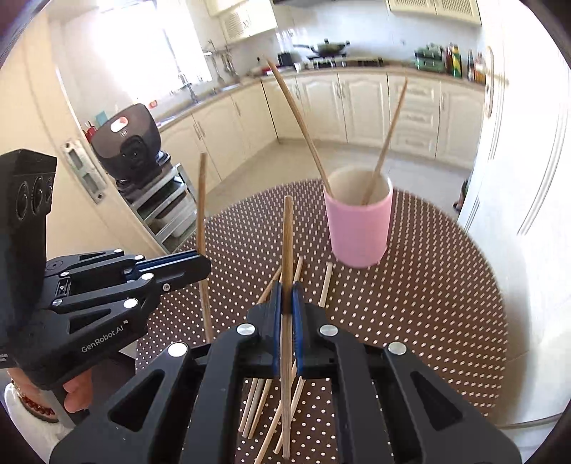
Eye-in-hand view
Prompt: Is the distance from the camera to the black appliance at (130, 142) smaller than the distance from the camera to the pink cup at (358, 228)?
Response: No

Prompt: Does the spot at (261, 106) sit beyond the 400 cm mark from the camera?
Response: No

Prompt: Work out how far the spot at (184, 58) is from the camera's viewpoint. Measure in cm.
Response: It's about 152.9 cm away.

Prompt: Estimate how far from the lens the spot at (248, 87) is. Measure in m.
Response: Estimated at 1.638 m.

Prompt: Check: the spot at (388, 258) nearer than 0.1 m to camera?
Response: No

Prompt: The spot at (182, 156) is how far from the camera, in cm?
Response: The camera is 138.1 cm from the spot at (182, 156).

